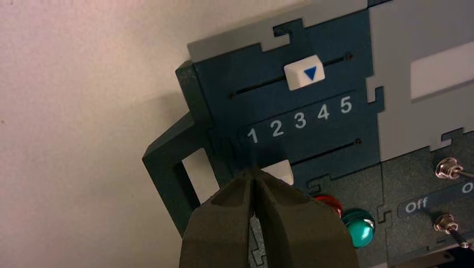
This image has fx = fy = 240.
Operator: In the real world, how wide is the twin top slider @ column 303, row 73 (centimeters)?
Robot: 1.9 centimeters
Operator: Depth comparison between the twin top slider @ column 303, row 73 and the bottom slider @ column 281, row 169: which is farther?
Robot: the bottom slider
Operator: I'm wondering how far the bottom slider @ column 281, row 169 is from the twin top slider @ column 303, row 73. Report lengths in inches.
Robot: 2.3 inches
